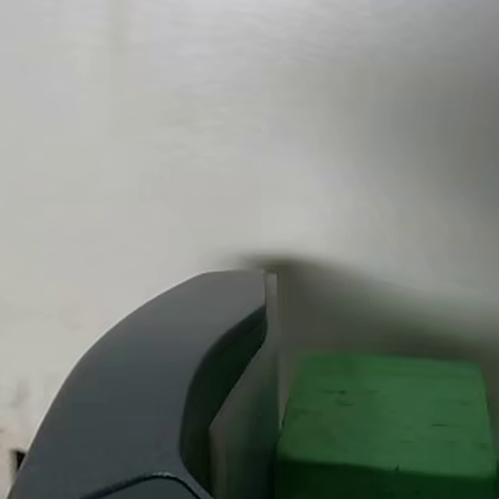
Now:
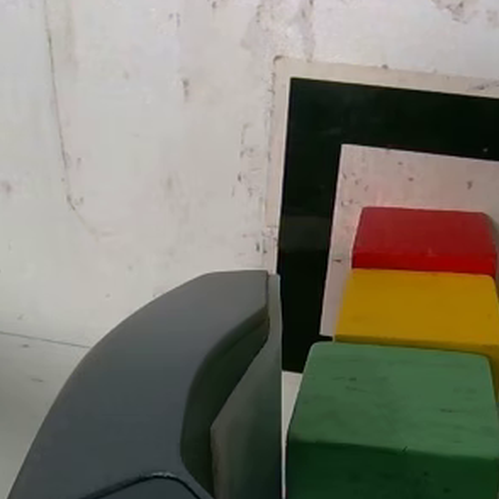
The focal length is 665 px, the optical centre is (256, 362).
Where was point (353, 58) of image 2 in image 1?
hidden
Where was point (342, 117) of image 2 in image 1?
hidden
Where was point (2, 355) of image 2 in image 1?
out of view
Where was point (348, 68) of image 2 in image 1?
hidden
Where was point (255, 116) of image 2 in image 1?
out of view
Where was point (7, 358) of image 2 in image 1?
out of view
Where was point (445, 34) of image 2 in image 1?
hidden
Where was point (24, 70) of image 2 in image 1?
out of view
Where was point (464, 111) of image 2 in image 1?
out of view
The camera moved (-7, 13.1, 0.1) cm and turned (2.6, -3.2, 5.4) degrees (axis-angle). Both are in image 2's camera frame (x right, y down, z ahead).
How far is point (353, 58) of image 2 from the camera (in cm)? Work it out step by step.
Same point in image 1: hidden, so can't triangulate
Depth by eye ≈ 19.5 cm
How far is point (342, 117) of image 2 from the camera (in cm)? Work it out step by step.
Same point in image 1: hidden, so can't triangulate
Depth by eye ≈ 20.5 cm
